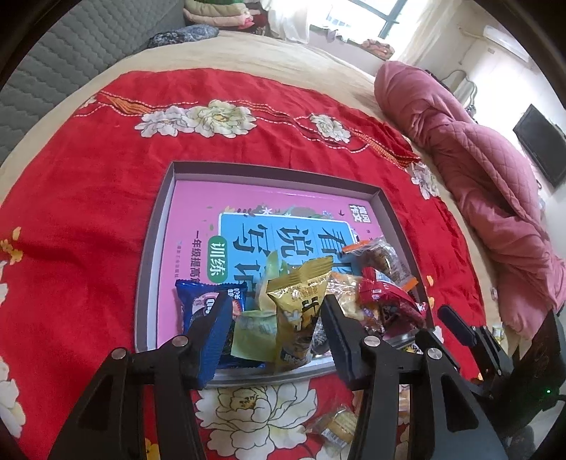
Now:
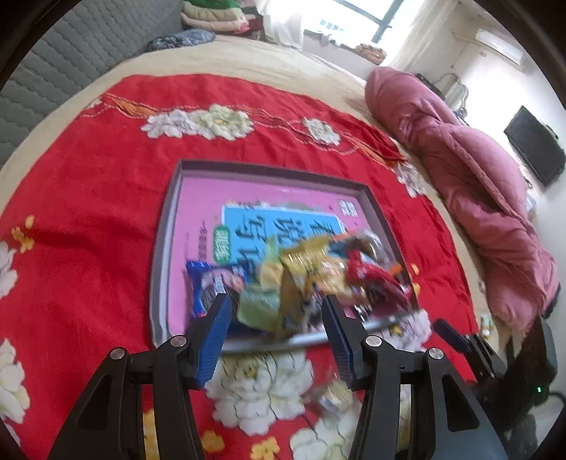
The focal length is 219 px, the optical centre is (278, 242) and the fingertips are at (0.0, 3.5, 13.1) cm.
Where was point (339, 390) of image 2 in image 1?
[344, 421]
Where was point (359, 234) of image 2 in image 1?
[372, 243]
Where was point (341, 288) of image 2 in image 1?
[352, 310]
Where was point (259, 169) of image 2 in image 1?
[261, 171]
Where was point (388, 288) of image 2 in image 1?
[403, 309]
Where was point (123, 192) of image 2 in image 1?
[110, 199]
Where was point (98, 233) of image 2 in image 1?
[83, 246]
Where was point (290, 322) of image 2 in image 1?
[292, 355]
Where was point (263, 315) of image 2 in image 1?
[261, 345]
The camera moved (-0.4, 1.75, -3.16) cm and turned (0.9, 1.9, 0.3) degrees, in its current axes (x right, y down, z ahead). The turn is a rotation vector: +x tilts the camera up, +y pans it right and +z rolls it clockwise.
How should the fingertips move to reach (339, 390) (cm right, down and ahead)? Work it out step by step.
In image 1: (344, 421)
Lens distortion: too large to triangulate
Depth ≈ 17.1 cm
Right of the camera ≈ 6.0 cm
Down from the camera ≈ 14.4 cm
Offset = (right, down, depth) − fingertips = (6.0, 14.4, 17.1) − (0.0, 3.5, 13.1) = (6.0, 10.9, 4.0) cm
Between the fingers? no
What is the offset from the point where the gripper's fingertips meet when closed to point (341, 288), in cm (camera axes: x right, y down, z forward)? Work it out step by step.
In image 1: (352, 310)
Lens distortion: too large to triangulate
Depth ≈ 21.5 cm
Right of the camera ≈ 6.5 cm
Down from the camera ≈ 4.7 cm
Offset = (right, down, depth) − fingertips = (6.5, 4.7, 21.5) − (0.0, 3.5, 13.1) = (6.5, 1.2, 8.4) cm
Between the fingers? no
